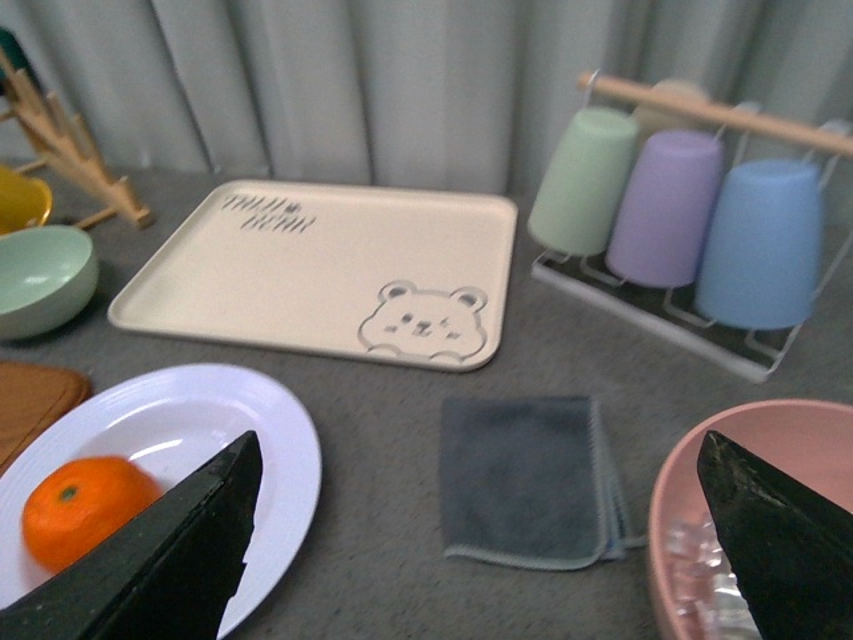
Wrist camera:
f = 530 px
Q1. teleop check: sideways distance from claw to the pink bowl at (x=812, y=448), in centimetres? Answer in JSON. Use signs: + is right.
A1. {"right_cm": 21.6}

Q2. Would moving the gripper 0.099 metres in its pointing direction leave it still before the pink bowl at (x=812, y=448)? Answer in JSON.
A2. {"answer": true}

